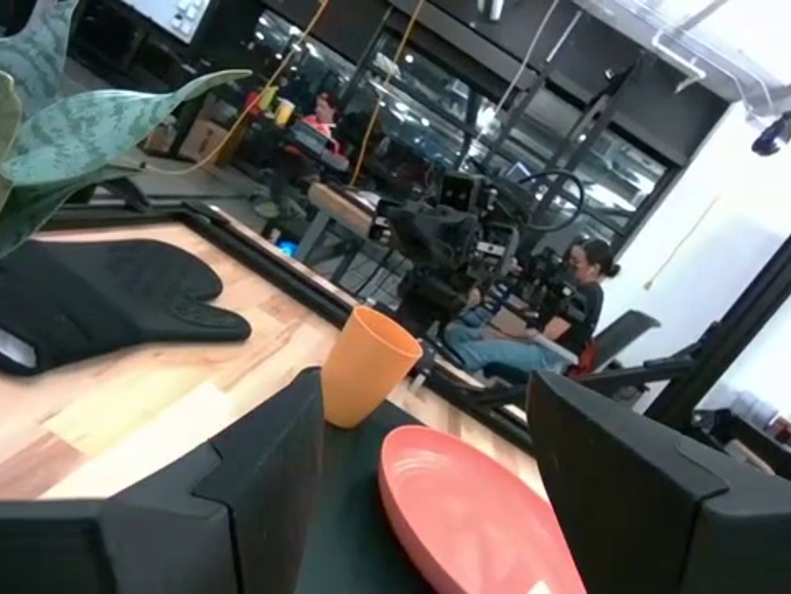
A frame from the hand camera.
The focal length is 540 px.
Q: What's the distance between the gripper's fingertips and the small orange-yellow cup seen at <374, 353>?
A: 38.0 cm
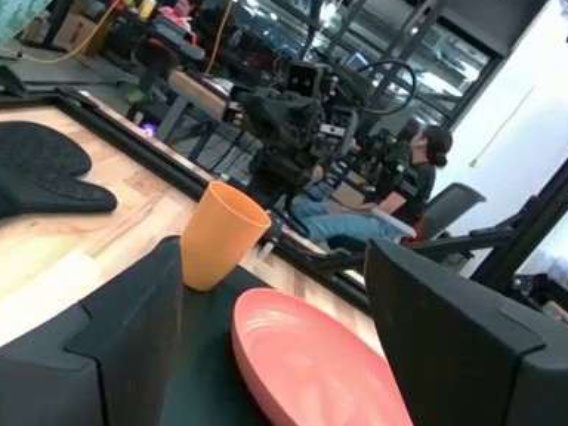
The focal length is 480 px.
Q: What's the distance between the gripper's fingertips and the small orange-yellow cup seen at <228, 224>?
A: 38.2 cm
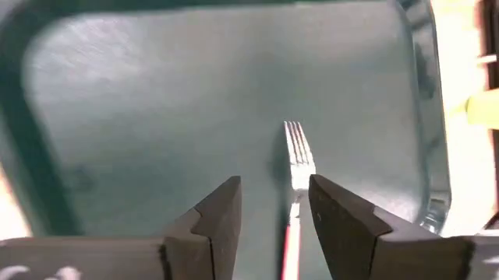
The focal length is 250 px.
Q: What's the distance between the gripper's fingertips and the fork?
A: 14.6 cm
